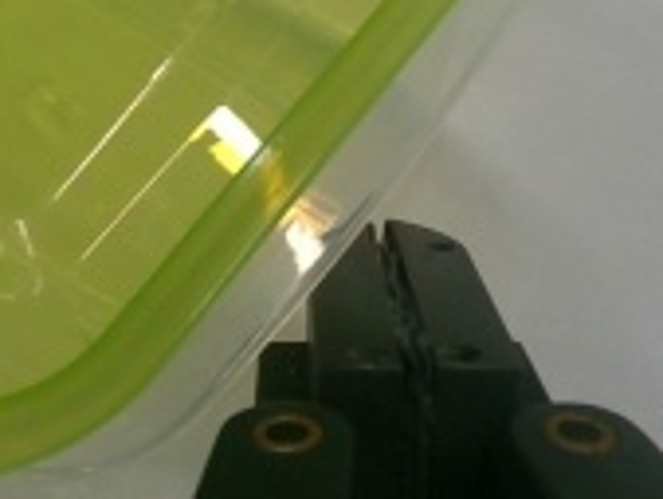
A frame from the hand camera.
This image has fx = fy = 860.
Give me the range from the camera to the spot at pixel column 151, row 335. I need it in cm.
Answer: 12.1 centimeters
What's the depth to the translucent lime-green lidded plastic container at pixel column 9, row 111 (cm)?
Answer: 16.6 centimeters
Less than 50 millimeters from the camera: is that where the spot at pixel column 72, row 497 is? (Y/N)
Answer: N
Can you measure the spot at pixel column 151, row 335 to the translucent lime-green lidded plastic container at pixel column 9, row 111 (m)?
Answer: 0.070 meters
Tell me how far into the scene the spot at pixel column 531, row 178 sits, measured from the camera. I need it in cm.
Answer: 15.2 centimeters
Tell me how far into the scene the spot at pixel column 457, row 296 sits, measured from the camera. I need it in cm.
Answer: 8.8 centimeters
